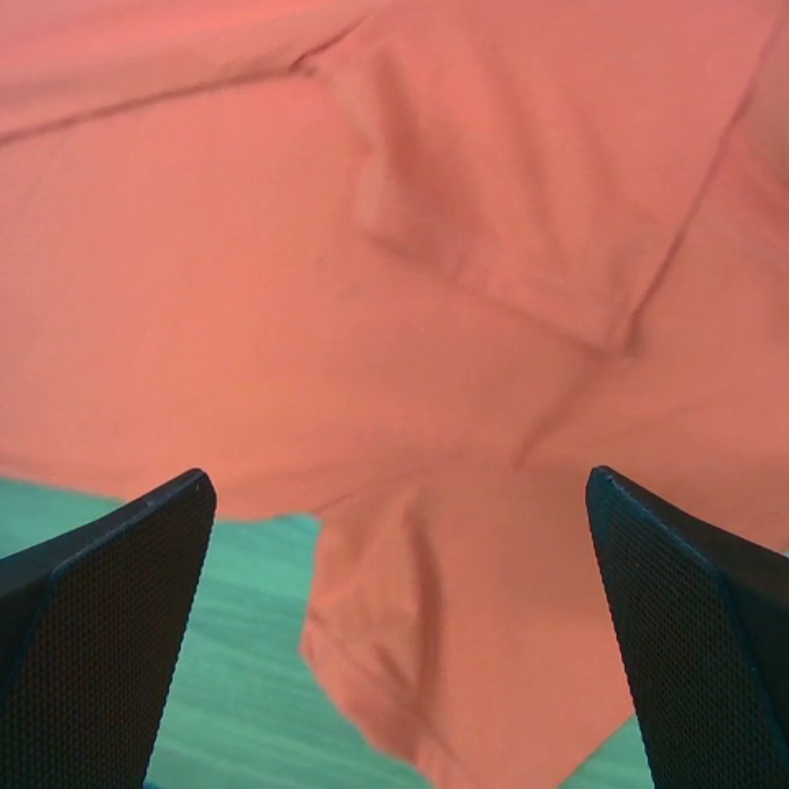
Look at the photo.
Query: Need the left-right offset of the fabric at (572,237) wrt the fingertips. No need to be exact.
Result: 7 cm right.
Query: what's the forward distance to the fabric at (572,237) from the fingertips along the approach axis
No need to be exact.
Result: 13 cm along the approach axis.
